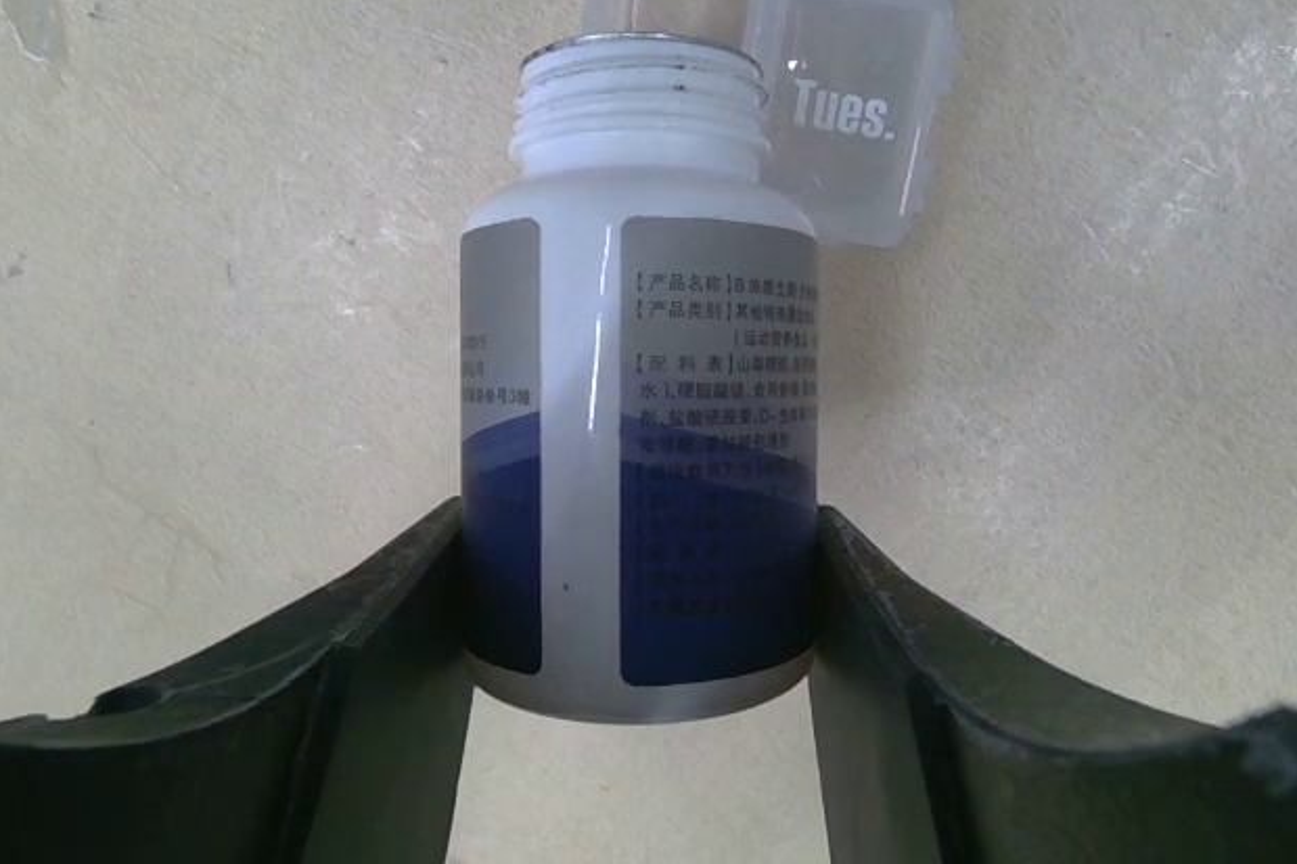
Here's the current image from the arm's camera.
(1) Would the white bottle make it through a 3 cm-wide passage?
Solution: No
(2) Let me know the length of the white bottle. Measure in centimeters. A rough figure will do.
Solution: 9
